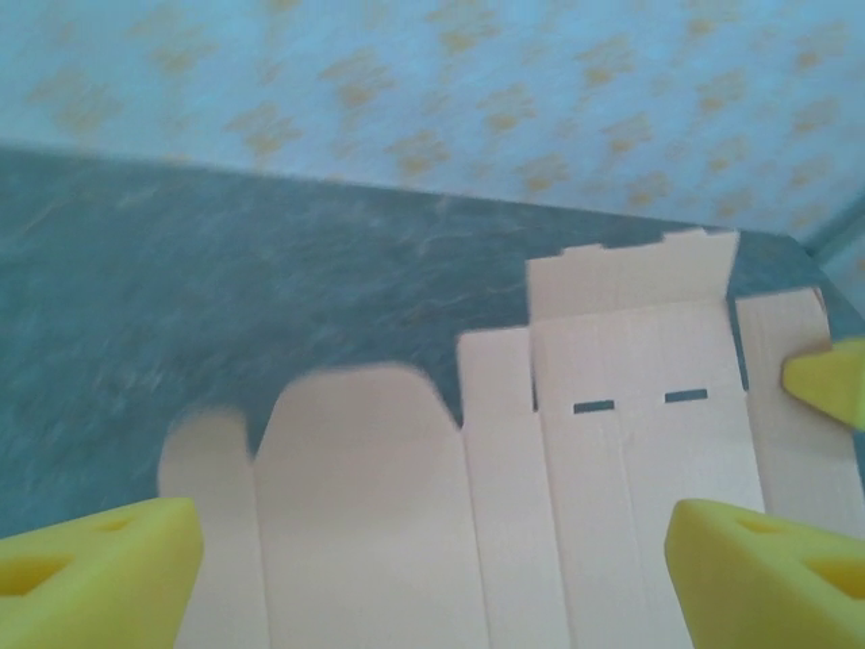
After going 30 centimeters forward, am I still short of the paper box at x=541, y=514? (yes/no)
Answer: no
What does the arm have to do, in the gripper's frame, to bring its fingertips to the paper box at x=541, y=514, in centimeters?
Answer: right by 5.3 centimeters, down by 12.3 centimeters and forward by 12.4 centimeters
